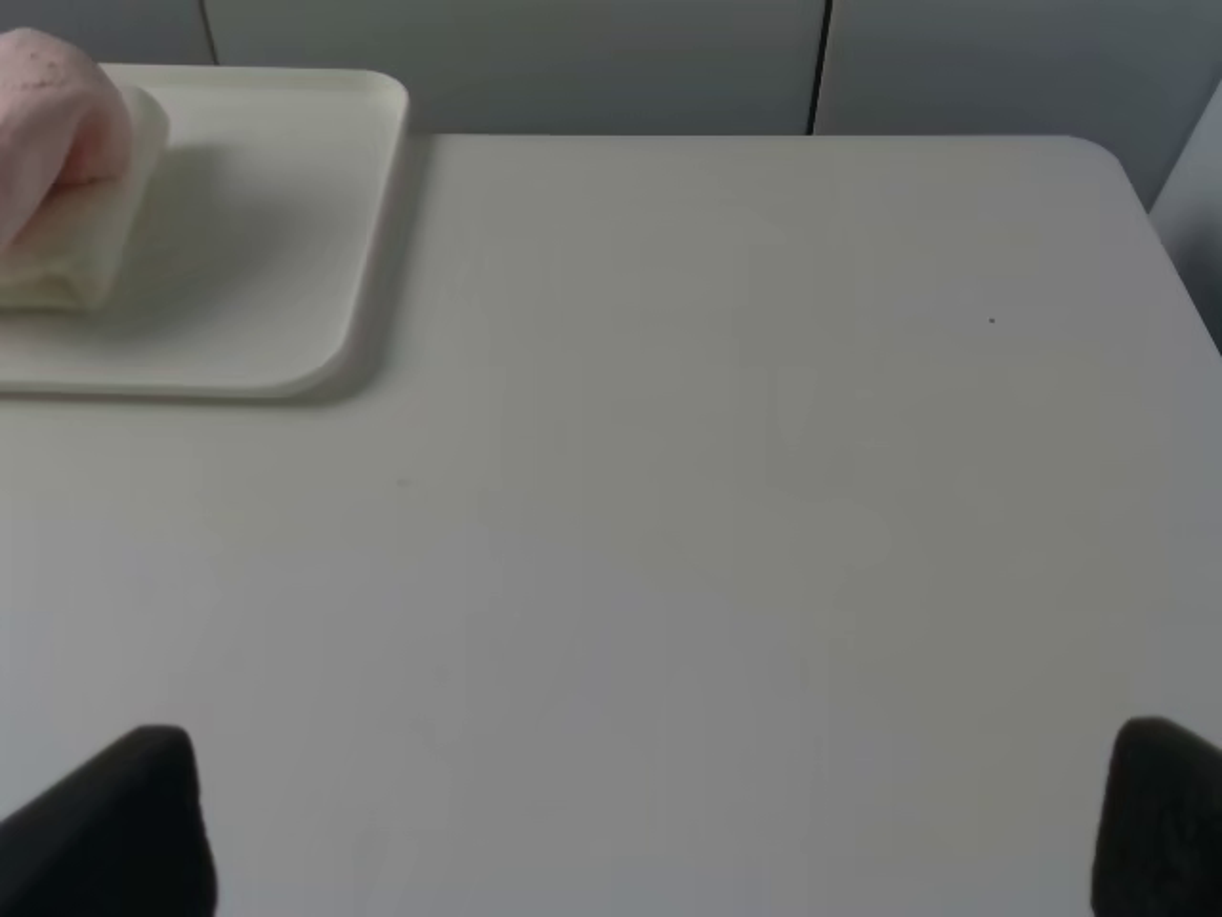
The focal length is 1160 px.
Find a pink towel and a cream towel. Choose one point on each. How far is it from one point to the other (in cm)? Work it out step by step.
Pink towel: pixel (56, 106), depth ≈ 48.8 cm
Cream towel: pixel (67, 237), depth ≈ 51.5 cm
Gap in the image plane ≈ 5.0 cm
Depth gap = 51.5 − 48.8 = 2.7 cm
Straight-line distance = √(gap in the image plane² + depth gap²) = √(5.0² + 2.7²) = 5.7 cm
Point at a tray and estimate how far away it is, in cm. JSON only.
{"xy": [251, 251], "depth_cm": 55.6}
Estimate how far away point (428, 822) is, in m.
0.380
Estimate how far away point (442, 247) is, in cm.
56.3
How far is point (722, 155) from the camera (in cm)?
61.8
